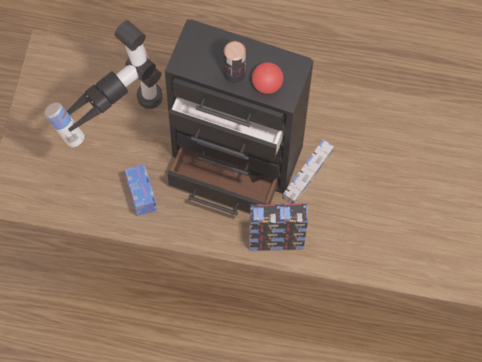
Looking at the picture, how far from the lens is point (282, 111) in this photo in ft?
11.338

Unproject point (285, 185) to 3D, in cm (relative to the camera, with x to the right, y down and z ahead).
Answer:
(12.5, 1.2, 388.3)

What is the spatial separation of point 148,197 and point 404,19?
1670mm

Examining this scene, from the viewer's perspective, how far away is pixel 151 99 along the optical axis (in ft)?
13.186

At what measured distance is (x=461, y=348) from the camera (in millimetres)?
4642

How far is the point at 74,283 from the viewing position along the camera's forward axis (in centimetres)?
471.7

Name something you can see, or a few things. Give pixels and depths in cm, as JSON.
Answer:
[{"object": "can", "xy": [234, 62], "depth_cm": 336.4}]

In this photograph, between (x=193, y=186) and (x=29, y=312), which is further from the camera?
(x=29, y=312)

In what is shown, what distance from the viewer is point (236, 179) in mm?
3943

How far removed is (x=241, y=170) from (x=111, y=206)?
41.2 centimetres

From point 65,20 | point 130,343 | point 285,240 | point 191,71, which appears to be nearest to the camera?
point 191,71

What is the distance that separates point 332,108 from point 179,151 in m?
0.490

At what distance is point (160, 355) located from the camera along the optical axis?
462.3cm

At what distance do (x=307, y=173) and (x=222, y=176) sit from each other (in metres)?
0.245

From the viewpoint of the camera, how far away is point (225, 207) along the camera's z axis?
12.666ft

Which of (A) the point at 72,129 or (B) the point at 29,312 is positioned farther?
(B) the point at 29,312

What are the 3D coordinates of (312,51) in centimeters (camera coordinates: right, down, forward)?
(26.6, -47.9, 507.2)

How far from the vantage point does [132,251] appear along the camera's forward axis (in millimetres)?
4765
